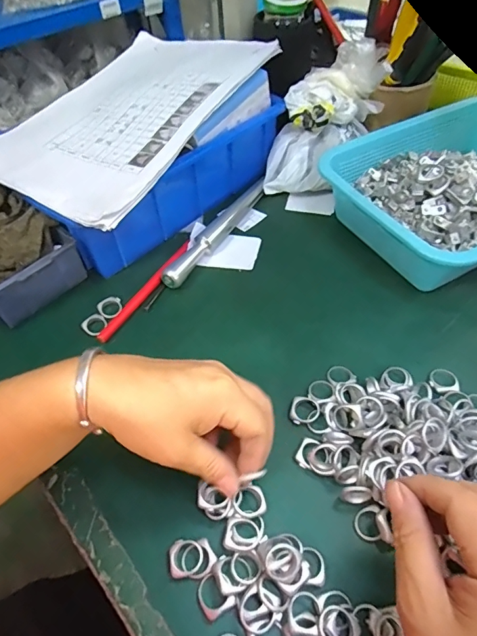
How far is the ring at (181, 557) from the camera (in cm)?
26.8
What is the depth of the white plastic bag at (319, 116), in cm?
49.0
